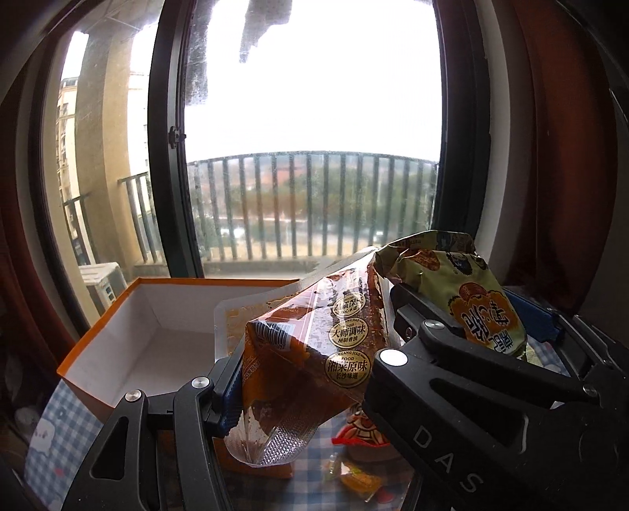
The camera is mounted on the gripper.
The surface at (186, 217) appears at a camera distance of 56.6cm.
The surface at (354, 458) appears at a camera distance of 20.8cm.
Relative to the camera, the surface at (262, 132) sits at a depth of 50.5cm.
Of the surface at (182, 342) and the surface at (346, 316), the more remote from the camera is the surface at (182, 342).
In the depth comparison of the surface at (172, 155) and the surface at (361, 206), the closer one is the surface at (172, 155).
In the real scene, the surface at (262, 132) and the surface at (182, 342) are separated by 49.2cm, point to point.
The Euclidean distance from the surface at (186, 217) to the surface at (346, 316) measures 61.6cm.
